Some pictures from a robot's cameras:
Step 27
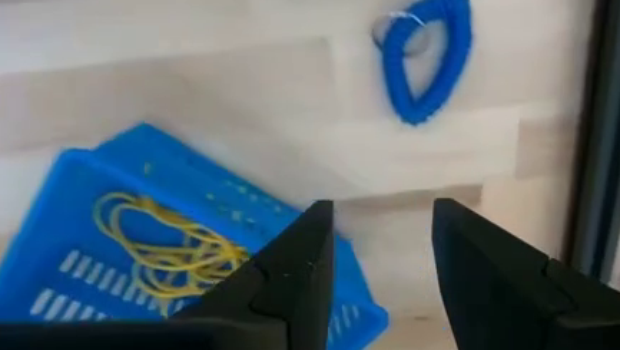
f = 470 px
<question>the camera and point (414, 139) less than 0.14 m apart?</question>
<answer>no</answer>
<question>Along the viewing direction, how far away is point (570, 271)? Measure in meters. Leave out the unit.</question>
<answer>0.069</answer>
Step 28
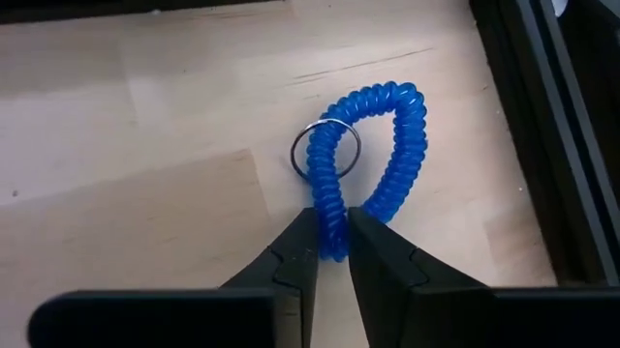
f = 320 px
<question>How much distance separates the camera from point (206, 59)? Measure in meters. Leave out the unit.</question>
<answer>0.103</answer>
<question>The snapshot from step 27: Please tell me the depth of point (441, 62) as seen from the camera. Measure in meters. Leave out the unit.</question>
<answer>0.204</answer>
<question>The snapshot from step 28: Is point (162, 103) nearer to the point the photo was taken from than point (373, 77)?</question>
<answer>yes</answer>
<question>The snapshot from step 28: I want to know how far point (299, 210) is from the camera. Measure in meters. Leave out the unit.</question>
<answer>0.109</answer>
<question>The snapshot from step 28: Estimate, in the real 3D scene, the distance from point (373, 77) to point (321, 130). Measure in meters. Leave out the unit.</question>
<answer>0.036</answer>
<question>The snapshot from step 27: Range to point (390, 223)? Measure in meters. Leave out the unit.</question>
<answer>0.254</answer>
